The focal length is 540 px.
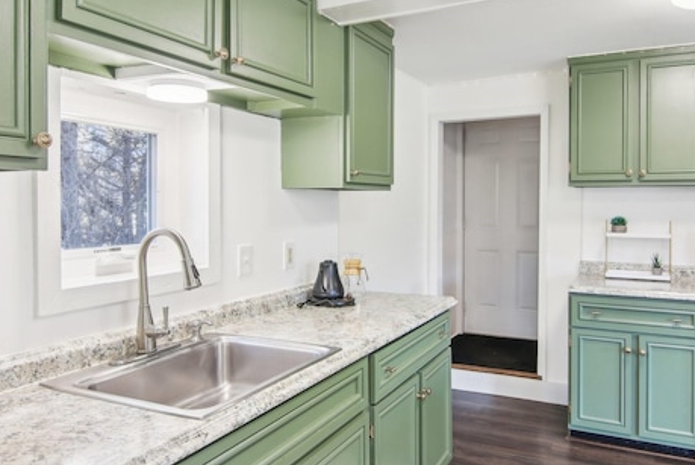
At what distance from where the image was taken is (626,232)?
10.8ft

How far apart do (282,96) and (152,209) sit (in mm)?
629

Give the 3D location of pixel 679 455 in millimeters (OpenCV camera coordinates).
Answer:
(1724, 1155, 2780)

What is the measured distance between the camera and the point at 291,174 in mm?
2420

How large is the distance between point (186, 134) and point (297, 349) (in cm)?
92

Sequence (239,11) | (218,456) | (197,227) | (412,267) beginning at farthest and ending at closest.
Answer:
(412,267)
(197,227)
(239,11)
(218,456)

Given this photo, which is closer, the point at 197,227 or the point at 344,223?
the point at 197,227

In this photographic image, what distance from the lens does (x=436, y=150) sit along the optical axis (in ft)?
13.2

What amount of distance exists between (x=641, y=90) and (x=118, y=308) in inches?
113

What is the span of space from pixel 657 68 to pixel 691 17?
20.0 inches

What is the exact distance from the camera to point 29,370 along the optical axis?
4.75 feet

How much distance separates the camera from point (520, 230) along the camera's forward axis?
4678mm

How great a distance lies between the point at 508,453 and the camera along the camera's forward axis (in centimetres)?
291

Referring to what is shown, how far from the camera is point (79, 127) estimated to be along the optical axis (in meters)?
1.77

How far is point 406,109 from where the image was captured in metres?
3.70

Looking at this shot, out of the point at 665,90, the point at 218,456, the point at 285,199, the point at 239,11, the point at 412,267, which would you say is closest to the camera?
the point at 218,456

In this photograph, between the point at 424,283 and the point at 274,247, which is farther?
the point at 424,283

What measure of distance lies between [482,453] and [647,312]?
114 cm

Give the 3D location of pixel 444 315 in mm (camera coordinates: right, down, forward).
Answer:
(453, 386, 2526)

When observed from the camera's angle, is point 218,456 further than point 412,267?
No

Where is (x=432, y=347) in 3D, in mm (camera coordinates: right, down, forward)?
(372, 499, 2373)

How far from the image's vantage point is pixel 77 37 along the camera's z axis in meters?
1.27

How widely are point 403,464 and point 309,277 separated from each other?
929mm
